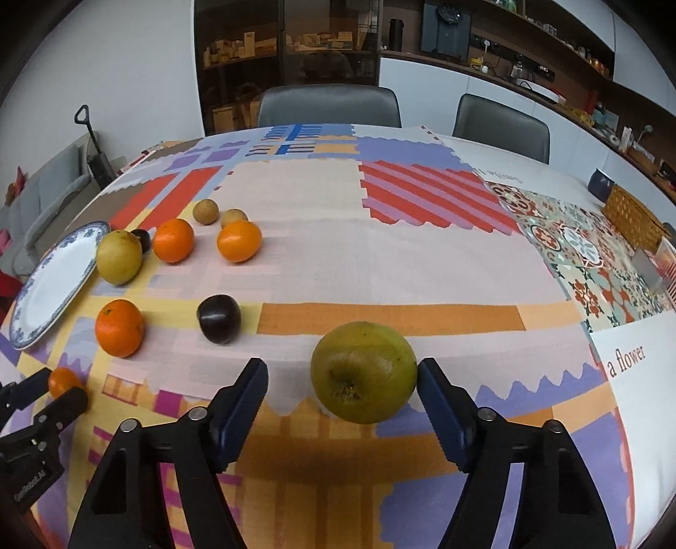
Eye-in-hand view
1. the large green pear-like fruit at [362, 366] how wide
That'd be about 1.8 in.
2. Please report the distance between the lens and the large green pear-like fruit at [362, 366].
3.9 in.
